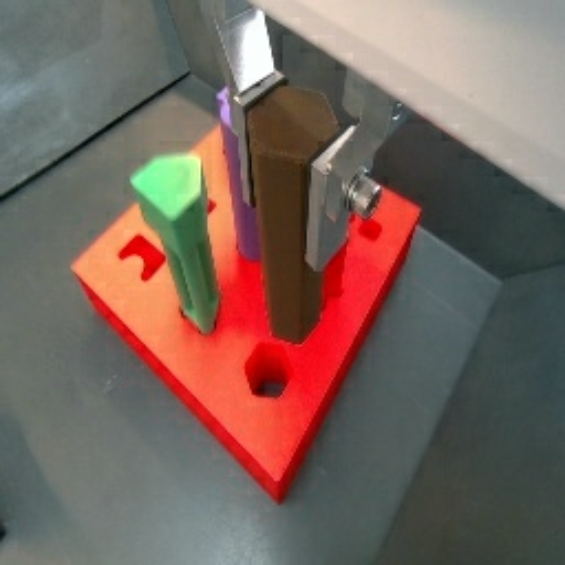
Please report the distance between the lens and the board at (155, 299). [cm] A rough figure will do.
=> 28 cm
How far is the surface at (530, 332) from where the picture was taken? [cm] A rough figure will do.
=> 28 cm
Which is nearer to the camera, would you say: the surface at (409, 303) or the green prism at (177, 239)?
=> The green prism at (177, 239)
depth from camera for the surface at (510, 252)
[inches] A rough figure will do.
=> 13 in
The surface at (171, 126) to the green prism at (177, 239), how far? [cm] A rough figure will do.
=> 34 cm
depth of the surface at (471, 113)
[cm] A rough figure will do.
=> 7 cm
